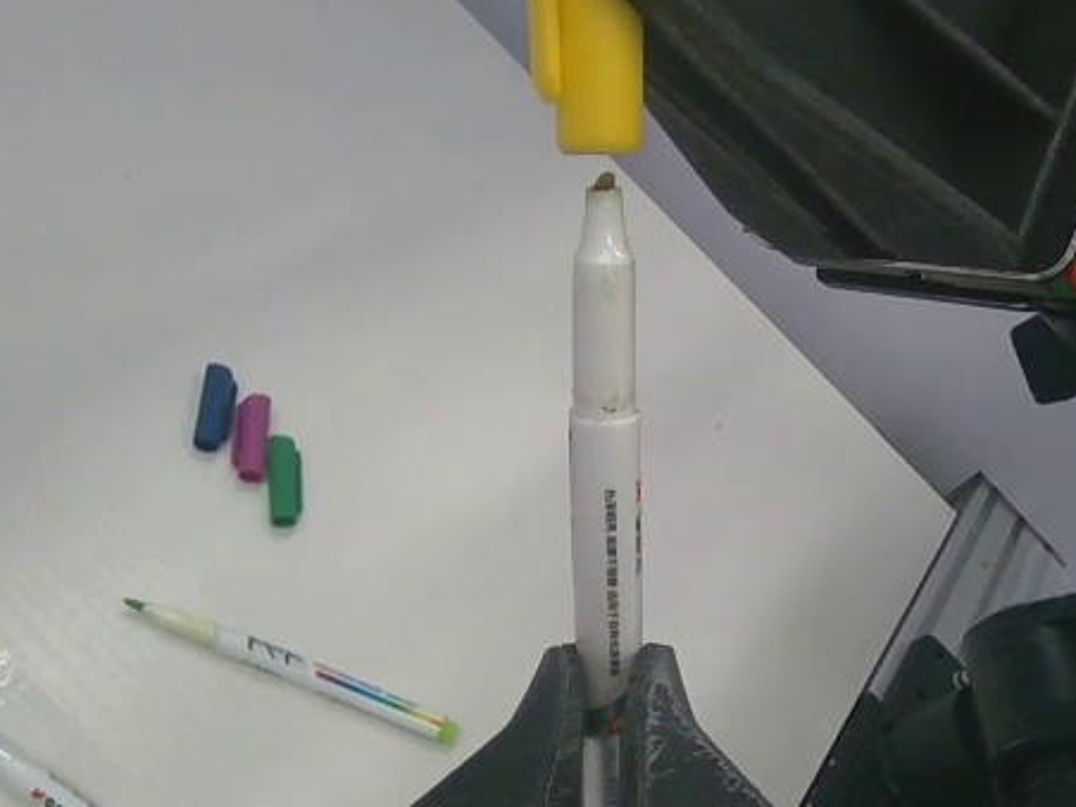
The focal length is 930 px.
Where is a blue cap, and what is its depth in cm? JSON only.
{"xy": [217, 393], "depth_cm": 40.2}
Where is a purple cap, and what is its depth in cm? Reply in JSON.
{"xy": [251, 448], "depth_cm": 39.8}
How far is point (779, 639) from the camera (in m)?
0.524
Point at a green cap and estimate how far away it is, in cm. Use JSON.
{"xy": [286, 496], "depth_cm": 39.5}
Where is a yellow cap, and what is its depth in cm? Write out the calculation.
Pixel: (584, 24)
Edges: (532, 44), (641, 39)
Size in the image = √((641 - 532)² + (44 - 39)²) = 109 px
Real size ≈ 1.3 cm
Depth = focal length × real size / size in the image = 930 × 1.3 / 109 = 11.1 cm
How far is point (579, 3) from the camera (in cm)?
10.7
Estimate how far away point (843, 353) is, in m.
0.721
